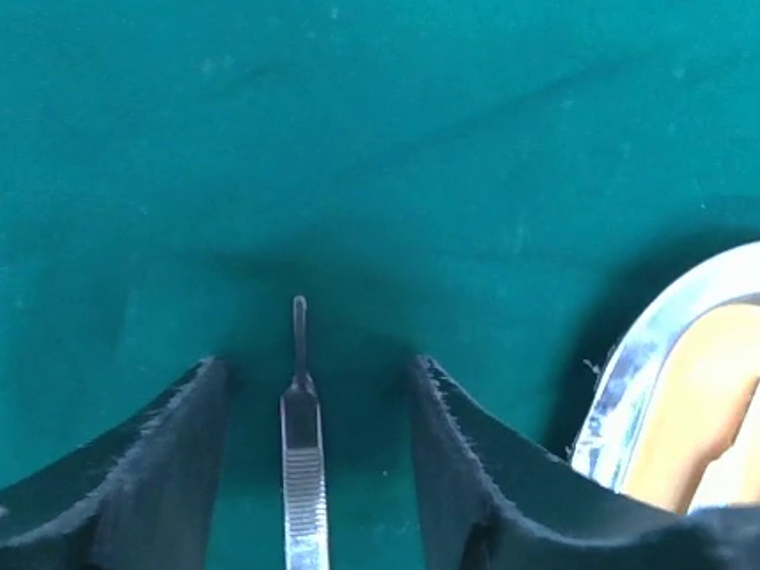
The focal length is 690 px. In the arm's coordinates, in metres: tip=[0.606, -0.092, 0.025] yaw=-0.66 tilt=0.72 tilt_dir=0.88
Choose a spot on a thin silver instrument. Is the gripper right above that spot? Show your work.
Thin silver instrument: at (303, 471)
Going straight down, the gripper lands at: (319, 365)
Error right in the picture ≈ -0.004 m
Error up in the picture ≈ -0.023 m
Picture right, in the arm's axes = (cos(yaw), sin(yaw)) = (cos(-0.66), sin(-0.66)) = (0.790, -0.613)
Picture up, in the arm's axes = (-sin(yaw), cos(yaw)) = (0.613, 0.790)
Move = error right × picture right + error up × picture up = -0.004 × (0.790, -0.613) + (-0.023) × (0.613, 0.790) = (-0.017, -0.016) m
New position = tip + move = (0.606, -0.092) + (-0.017, -0.016) = (0.589, -0.108) m
Length of the move = √((-0.017)² + (-0.016)²) = 0.023 m
Lined up (within 0.02 m)? 0.023 ≥ 0.02, so no
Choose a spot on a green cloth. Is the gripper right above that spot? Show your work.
Green cloth: at (449, 82)
Going straight down, the gripper lands at: (319, 365)
Error right in the picture ≈ 0.027 m
Error up in the picture ≈ 0.060 m
Picture right, in the arm's axes = (cos(yaw), sin(yaw)) = (cos(-0.66), sin(-0.66)) = (0.790, -0.613)
Picture up, in the arm's axes = (-sin(yaw), cos(yaw)) = (0.613, 0.790)
Move = error right × picture right + error up × picture up = 0.027 × (0.790, -0.613) + 0.060 × (0.613, 0.790) = (0.058, 0.031) m
New position = tip + move = (0.606, -0.092) + (0.058, 0.031) = (0.664, -0.061) m
Length of the move = √(0.058² + 0.031²) = 0.066 m
Lined up (within 0.02 m)? 0.066 ≥ 0.02, so no
